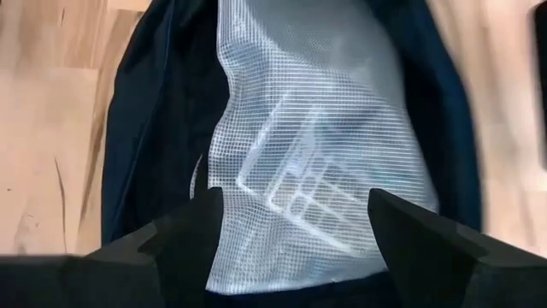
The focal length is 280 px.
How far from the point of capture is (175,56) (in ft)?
0.81

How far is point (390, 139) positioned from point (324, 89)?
0.07 m

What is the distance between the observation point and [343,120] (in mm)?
229

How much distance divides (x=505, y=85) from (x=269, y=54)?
0.34 m

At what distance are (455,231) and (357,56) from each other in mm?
207

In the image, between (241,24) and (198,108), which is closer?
(241,24)

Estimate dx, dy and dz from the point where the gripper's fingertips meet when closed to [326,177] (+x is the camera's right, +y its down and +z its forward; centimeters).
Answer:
(3.3, 0.0, 11.7)

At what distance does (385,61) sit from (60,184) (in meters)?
0.32

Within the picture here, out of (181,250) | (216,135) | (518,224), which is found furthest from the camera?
(518,224)

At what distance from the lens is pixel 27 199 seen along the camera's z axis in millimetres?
242

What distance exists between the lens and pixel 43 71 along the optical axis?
0.877ft

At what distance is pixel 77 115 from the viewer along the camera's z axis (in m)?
0.26

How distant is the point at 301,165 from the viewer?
224 millimetres

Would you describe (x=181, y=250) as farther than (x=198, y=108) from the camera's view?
No

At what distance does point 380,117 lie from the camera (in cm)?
23.1

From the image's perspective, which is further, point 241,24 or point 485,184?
point 485,184

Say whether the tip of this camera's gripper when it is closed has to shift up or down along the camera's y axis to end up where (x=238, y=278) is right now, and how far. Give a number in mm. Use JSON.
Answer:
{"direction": "down", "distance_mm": 67}

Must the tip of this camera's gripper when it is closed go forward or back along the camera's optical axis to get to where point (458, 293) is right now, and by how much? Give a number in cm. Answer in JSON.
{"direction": "back", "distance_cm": 4.7}

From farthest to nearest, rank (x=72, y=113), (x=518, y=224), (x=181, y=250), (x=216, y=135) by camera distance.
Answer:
(x=518, y=224)
(x=72, y=113)
(x=216, y=135)
(x=181, y=250)

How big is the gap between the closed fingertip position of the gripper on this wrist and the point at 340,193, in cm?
12.4

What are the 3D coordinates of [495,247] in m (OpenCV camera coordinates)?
(0.050, 0.021, 0.062)

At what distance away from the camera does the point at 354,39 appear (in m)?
0.25

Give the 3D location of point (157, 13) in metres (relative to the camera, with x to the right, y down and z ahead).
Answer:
(-0.105, -0.128, 0.251)

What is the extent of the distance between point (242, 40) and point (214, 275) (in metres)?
0.18

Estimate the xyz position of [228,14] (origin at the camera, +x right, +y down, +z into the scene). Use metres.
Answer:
(-0.037, -0.115, 0.228)

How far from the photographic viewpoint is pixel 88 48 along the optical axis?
0.917 feet

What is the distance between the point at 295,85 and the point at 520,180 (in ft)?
1.05
